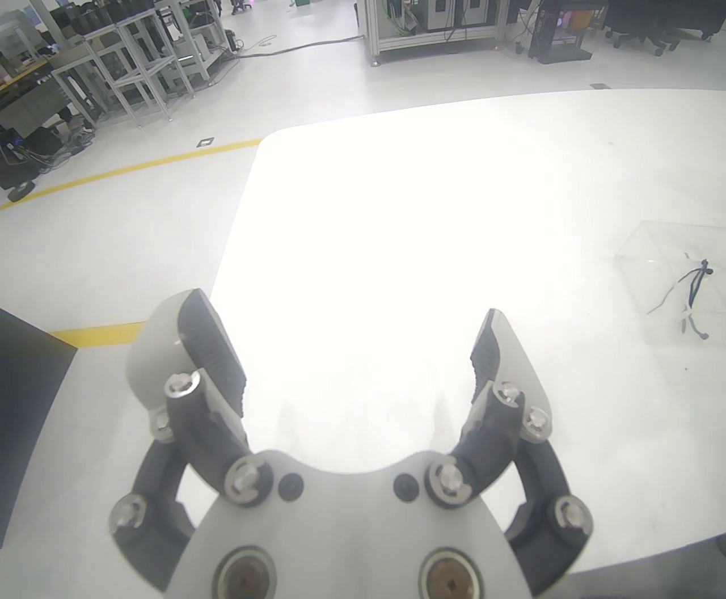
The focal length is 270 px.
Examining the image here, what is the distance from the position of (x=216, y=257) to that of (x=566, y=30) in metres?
3.36

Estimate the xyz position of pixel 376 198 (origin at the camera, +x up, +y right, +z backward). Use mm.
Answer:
(127, 29, -340)

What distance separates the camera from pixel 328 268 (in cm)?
28.5

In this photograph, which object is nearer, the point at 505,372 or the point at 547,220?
the point at 505,372

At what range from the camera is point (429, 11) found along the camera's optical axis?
7.244ft

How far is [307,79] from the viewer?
8.350 feet

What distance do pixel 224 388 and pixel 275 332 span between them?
0.16 m

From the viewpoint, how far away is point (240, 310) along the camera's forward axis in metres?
0.27

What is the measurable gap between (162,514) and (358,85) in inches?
115.59

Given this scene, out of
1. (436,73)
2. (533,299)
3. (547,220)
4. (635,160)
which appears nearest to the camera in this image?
(533,299)

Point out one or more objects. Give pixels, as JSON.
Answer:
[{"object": "tray spare ties", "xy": [692, 289]}]

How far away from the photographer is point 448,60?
7.867 ft

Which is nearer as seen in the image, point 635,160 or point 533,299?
point 533,299

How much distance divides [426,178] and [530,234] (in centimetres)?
14.6

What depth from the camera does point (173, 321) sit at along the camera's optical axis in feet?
0.28

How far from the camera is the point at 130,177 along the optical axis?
195.5 cm

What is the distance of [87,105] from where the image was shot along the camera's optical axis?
2847mm

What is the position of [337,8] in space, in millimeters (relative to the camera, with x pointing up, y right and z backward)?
(4595, -252, -3970)
